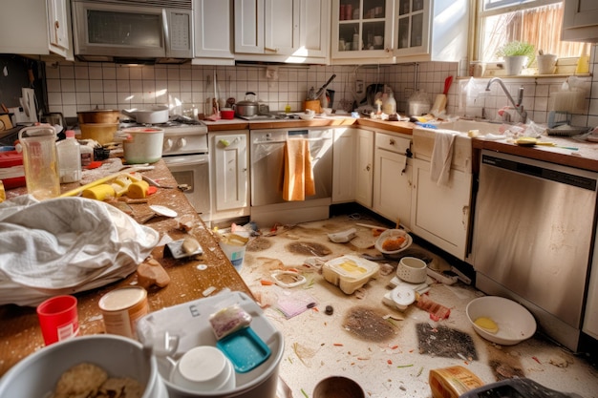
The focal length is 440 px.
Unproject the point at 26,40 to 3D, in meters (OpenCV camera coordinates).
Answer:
(-1.22, -0.71, 1.98)

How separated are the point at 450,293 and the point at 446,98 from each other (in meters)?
1.74

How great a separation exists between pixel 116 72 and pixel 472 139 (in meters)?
2.77

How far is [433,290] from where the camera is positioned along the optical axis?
8.64ft

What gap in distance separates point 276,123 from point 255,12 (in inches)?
36.2

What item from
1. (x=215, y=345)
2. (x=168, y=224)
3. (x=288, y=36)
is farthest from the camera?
(x=288, y=36)

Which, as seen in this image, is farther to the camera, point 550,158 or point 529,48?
point 529,48

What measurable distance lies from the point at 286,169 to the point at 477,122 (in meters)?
1.48

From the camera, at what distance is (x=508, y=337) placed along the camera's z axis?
2.12 meters

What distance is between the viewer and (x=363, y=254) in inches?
125

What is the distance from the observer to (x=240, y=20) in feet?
11.5

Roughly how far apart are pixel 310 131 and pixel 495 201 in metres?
1.69

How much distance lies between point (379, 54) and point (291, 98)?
2.99 feet

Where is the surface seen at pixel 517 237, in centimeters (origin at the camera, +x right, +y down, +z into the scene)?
(112, 20, 227)

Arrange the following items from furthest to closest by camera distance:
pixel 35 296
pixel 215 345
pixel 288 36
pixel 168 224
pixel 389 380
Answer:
pixel 288 36 > pixel 389 380 > pixel 168 224 > pixel 35 296 > pixel 215 345

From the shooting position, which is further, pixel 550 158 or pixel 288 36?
pixel 288 36

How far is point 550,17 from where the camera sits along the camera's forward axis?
112 inches

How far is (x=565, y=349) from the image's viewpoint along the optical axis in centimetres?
206

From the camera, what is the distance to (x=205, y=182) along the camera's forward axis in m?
3.37

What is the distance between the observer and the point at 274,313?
7.75 feet

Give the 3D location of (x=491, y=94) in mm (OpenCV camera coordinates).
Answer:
(1414, -772, 3244)

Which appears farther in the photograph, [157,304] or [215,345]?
[157,304]

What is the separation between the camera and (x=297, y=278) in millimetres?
2750
